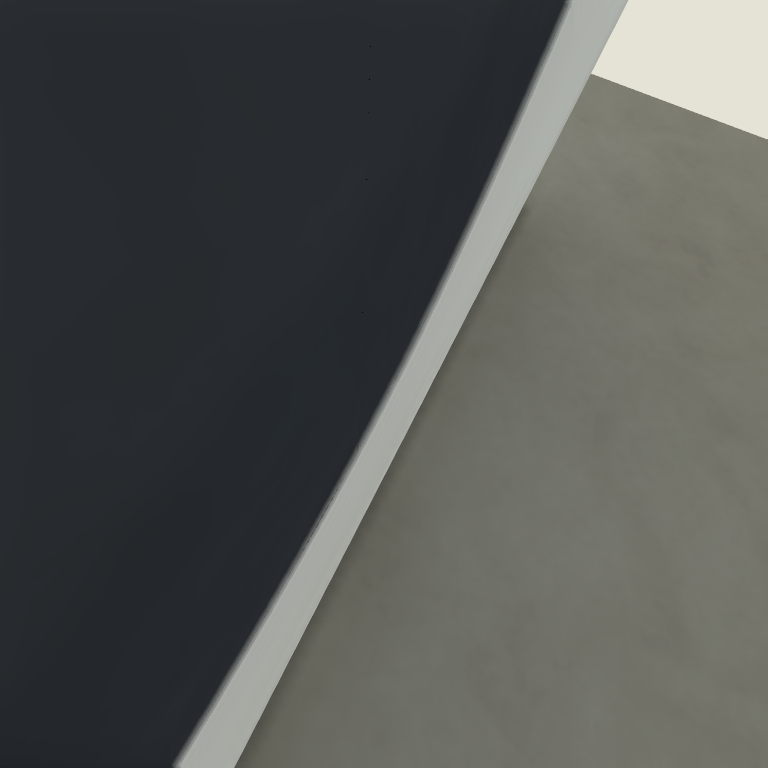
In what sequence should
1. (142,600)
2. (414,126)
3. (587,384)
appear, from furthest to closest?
(587,384) > (414,126) > (142,600)

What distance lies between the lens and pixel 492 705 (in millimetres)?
960

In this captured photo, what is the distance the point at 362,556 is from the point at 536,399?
2.587 ft

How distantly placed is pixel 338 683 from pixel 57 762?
90.5cm

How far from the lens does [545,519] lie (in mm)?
1148

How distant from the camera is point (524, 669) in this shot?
3.265ft

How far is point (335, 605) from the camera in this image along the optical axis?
102.0cm

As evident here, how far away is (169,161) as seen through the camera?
0.367 ft

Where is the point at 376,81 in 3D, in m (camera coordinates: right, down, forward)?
(-0.004, -0.165, 0.200)

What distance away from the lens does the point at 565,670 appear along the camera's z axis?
1001 mm

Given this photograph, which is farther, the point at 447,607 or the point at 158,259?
the point at 447,607

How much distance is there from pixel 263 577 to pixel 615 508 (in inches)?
43.51

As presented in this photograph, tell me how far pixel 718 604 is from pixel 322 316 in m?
1.50

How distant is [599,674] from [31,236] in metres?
1.41

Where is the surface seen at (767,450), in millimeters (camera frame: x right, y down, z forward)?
(1353, 235, 1290)

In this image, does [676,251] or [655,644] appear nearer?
[655,644]

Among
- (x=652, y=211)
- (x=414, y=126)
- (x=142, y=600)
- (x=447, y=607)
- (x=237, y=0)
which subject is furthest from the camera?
(x=652, y=211)

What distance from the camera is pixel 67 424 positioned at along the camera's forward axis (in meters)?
0.12

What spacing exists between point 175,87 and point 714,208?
2.43 meters

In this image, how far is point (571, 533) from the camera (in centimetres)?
113.7

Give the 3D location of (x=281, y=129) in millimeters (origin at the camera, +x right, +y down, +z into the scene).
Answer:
(-42, -104, 150)

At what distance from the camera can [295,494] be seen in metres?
0.53

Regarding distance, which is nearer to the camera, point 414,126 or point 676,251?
point 414,126
